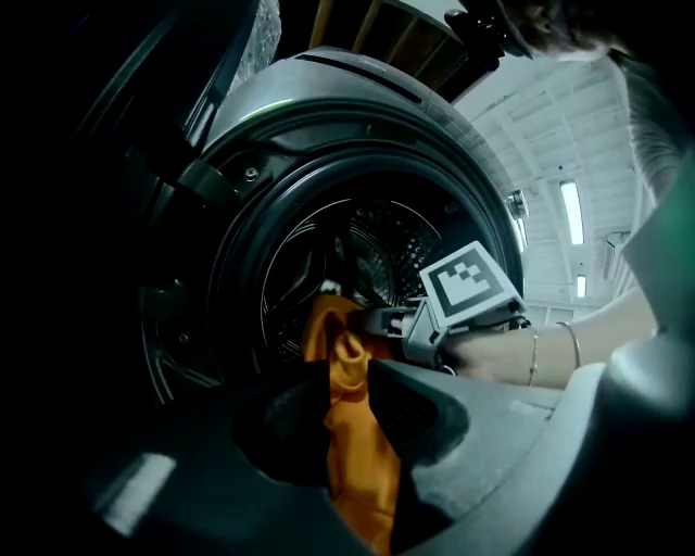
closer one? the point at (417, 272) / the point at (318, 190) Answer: The point at (318, 190).
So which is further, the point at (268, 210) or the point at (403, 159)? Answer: The point at (403, 159).
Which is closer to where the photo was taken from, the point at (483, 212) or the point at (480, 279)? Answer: The point at (480, 279).
